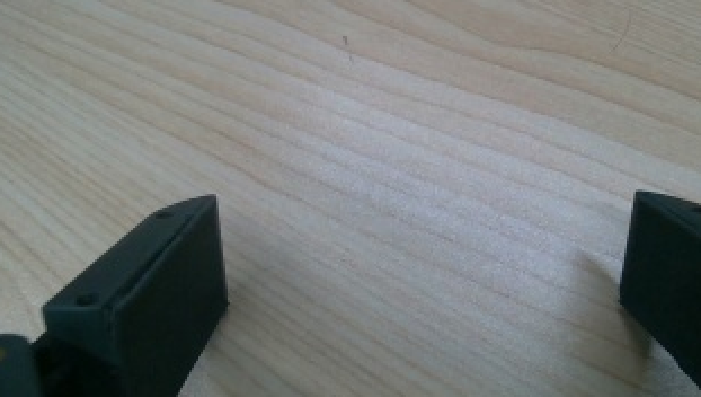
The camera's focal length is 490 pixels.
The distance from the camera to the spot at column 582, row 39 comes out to 5.2 inches.
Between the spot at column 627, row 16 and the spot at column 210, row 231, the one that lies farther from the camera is the spot at column 627, row 16.
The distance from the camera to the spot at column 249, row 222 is 4.4 inches.
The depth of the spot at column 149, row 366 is 2.6 inches.
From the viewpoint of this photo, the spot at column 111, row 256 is 2.7 inches away.
